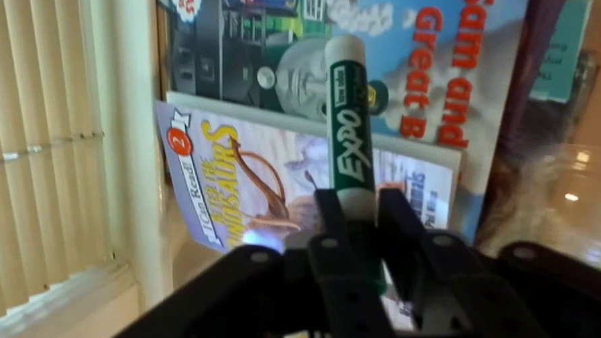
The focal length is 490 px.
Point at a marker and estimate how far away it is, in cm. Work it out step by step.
Location: (351, 157)
Edge pixels: (330, 167), (372, 163)
Apparent size = sqrt((372 - 330)^2 + (167 - 163)^2) = 42 px
Actual size: about 1.5 cm
Distance = focal length * actual size / apparent size = 490 * 1.5 / 42 = 17.5 cm
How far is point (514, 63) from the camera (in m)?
0.260
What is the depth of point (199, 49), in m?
0.355
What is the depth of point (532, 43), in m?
0.255
